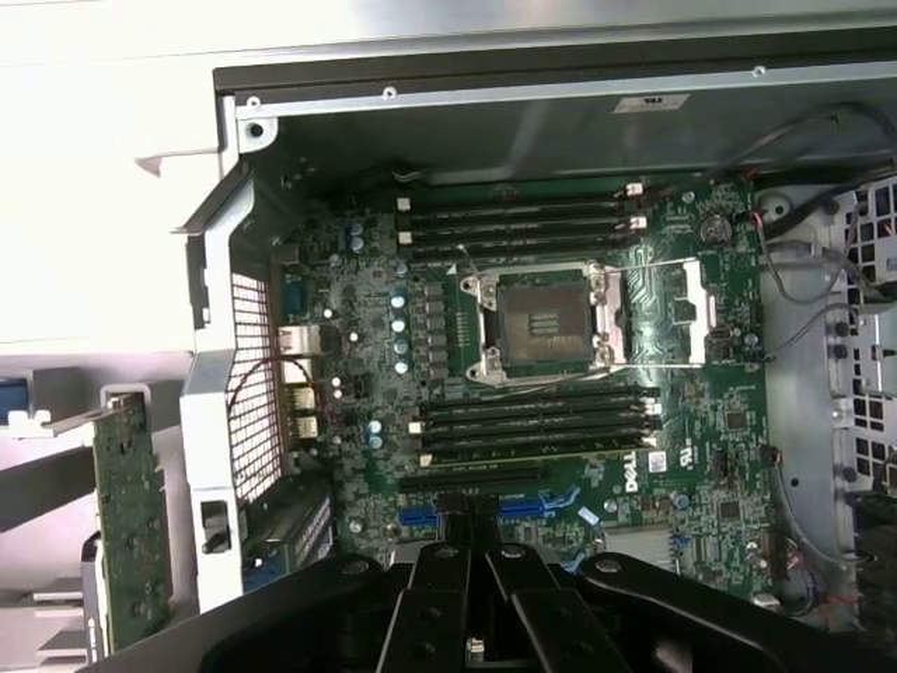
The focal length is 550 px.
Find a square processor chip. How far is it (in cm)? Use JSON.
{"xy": [543, 318], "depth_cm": 35.1}
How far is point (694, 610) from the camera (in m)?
0.087
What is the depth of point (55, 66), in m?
0.200
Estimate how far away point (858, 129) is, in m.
0.286
